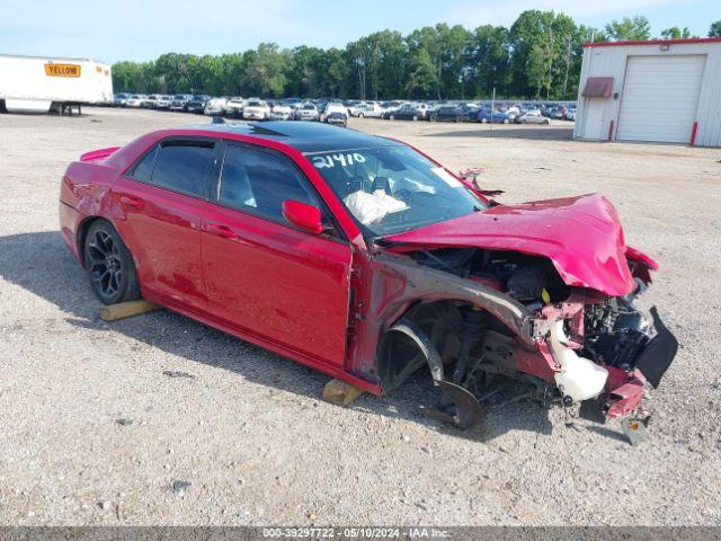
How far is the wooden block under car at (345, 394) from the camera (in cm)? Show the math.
Edges: (325, 384), (359, 397)
True size ≈ 22.2 cm
Apparent size = √((359 − 325)² + (397 − 384)²) = 36 px
Focal length ≈ 590 px
Depth = focal length × true size / apparent size = 590 × 22.2 / 36 = 363.8 cm
